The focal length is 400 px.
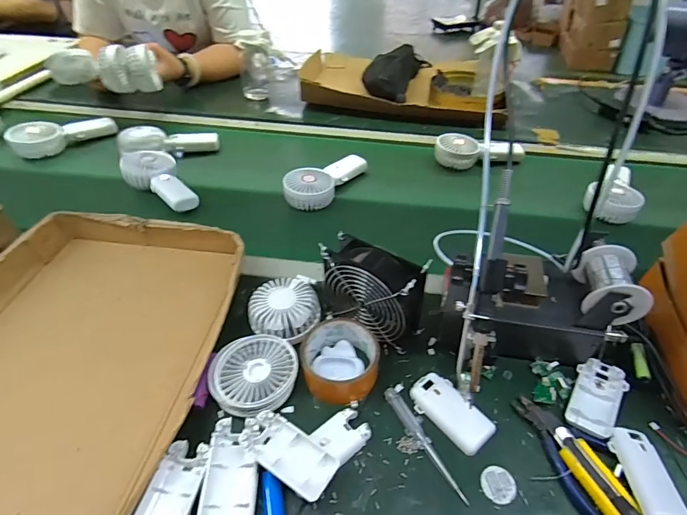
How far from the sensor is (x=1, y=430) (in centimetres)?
45.1

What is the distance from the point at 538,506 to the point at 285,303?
0.343 m

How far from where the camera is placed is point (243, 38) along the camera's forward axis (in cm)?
95.7

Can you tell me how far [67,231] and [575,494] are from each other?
0.733m

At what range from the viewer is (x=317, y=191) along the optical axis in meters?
0.707

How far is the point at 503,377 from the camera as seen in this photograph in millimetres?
467

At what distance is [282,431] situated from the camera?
1.344ft

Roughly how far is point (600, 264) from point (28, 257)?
0.745m

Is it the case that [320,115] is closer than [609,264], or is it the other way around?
[609,264]

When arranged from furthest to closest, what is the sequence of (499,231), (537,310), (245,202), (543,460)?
(245,202) → (537,310) → (543,460) → (499,231)

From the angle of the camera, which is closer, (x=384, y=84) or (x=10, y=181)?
(x=10, y=181)

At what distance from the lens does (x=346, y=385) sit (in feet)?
1.474

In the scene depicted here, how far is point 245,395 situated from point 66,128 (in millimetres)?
756

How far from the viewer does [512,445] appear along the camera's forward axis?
16.14 inches

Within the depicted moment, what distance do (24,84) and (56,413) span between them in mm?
930

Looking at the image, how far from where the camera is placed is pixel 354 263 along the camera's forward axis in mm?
458

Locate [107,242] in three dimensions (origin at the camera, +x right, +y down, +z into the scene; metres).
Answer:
(-0.351, -0.022, 0.641)

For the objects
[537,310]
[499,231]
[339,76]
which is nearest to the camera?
[499,231]

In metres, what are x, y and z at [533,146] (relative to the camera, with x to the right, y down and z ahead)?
(0.423, -0.246, 0.871)

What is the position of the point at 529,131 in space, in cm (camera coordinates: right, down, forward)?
(43.2, -29.2, 90.9)

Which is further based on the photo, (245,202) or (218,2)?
(218,2)

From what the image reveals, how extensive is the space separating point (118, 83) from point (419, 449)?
2.975ft

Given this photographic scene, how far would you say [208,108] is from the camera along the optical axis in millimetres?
1033
